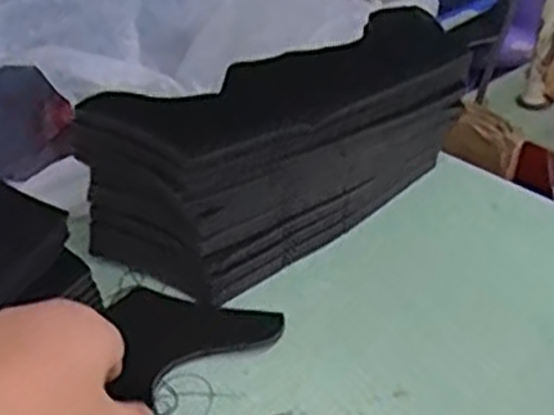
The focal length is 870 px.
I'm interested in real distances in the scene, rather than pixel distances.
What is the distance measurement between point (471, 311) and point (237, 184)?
16.0cm

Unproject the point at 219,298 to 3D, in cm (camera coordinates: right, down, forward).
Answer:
(-3.5, 5.5, 52.7)

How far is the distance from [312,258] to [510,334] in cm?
13.6

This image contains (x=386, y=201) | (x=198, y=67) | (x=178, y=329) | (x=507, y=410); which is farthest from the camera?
(x=198, y=67)

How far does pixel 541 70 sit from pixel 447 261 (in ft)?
1.060

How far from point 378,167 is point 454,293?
3.94 inches

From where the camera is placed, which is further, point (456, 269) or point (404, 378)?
point (456, 269)

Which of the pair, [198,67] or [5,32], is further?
[198,67]

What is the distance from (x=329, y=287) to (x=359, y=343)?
0.177ft

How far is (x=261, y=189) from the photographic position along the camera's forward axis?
1.727 feet

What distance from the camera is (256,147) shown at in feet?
1.679

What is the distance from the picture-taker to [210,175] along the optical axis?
49.7cm

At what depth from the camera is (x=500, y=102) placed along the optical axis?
83.7 cm

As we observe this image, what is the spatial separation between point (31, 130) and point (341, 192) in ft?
1.684

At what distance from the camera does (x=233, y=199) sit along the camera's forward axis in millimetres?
516

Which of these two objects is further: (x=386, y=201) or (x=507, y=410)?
(x=386, y=201)

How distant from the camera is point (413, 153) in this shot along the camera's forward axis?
59.8cm

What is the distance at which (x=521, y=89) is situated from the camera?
83.6 cm

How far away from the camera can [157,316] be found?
52.3 centimetres

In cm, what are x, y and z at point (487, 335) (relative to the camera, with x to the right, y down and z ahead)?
(12.3, 7.5, 50.6)

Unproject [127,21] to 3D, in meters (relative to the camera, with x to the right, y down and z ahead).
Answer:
(-0.108, -0.135, 0.634)

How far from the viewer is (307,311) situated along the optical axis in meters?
0.524

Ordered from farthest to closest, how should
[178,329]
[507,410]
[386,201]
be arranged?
[386,201] > [178,329] > [507,410]
